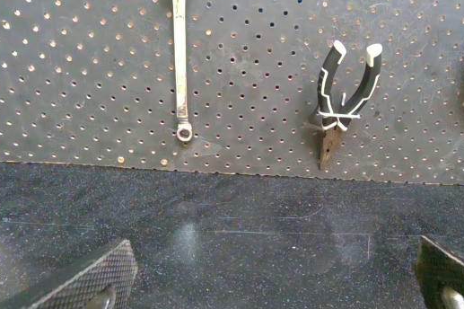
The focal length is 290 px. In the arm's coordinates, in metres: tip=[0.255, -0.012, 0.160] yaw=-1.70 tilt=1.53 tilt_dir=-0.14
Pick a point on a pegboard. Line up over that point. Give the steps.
Pegboard: at (255, 75)
Where the gripper would land: below the image
Error right in the image ≈ -0.029 m
Error up in the image ≈ 0.259 m
Image right, in the arm's axes = (cos(yaw), sin(yaw)) = (cos(-1.70), sin(-1.70)) = (-0.129, -0.992)
Image up, in the arm's axes = (-sin(yaw), cos(yaw)) = (0.992, -0.129)
Move = error right · image right + error up · image up = -0.029 · (-0.129, -0.992) + 0.259 · (0.992, -0.129) = (0.261, -0.005) m
Goal = tip + move = (0.255, -0.012) + (0.261, -0.005) = (0.516, -0.017) m
Distance to move = √(0.261² + (-0.005)²) = 0.261 m
Already lined up (within 0.02 m)? 0.261 ≥ 0.02, so no
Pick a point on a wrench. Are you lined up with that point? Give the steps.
Wrench: at (180, 58)
Where the gripper would land: below the image
Error right in the image ≈ -0.110 m
Error up in the image ≈ 0.250 m
Image right, in the arm's axes = (cos(yaw), sin(yaw)) = (cos(-1.70), sin(-1.70)) = (-0.129, -0.992)
Image up, in the arm's axes = (-sin(yaw), cos(yaw)) = (0.992, -0.129)
Move = error right · image right + error up · image up = -0.110 · (-0.129, -0.992) + 0.250 · (0.992, -0.129) = (0.262, 0.077) m
Goal = tip + move = (0.255, -0.012) + (0.262, 0.077) = (0.517, 0.065) m
Distance to move = √(0.262² + 0.077²) = 0.273 m
Lined up (within 0.02 m)? 0.273 ≥ 0.02, so no
